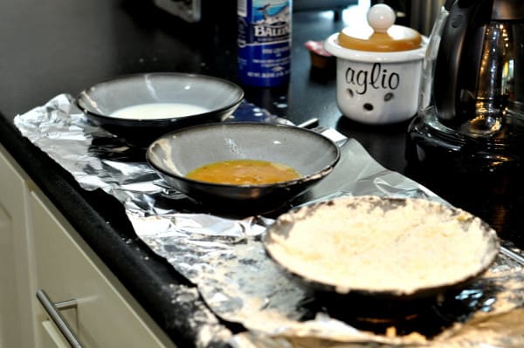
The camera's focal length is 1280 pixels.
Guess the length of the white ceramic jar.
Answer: 0.14 m
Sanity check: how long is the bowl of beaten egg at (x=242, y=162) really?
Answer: 0.19 m
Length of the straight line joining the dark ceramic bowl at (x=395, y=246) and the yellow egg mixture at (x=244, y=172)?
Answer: 0.24 m
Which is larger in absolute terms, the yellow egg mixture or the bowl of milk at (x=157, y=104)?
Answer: the bowl of milk
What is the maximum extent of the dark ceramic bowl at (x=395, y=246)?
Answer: 0.20 m
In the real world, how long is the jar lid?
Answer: 0.09 m
